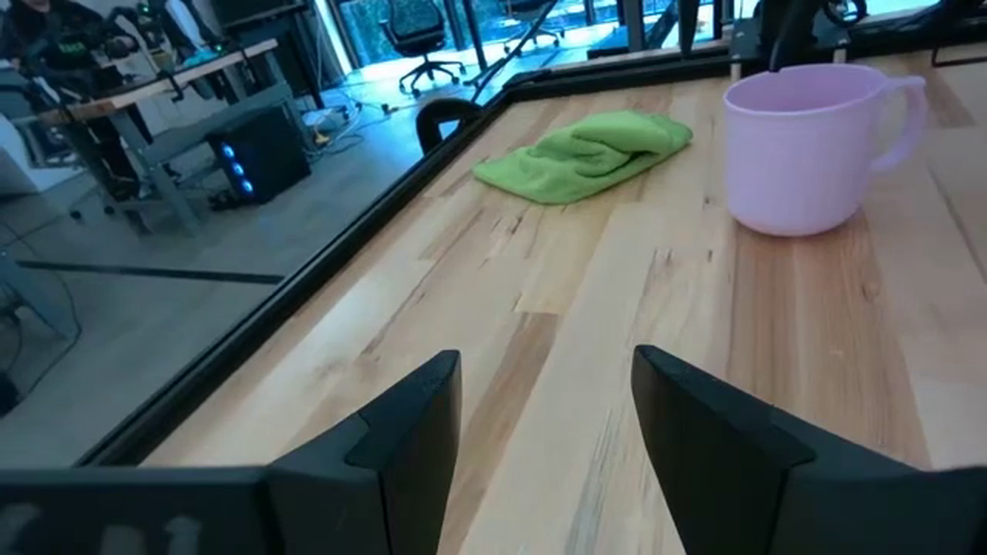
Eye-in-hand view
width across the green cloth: 6.4 cm.
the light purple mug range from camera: 28.0 cm.
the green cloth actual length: 16.8 cm.
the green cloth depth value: 43.9 cm.
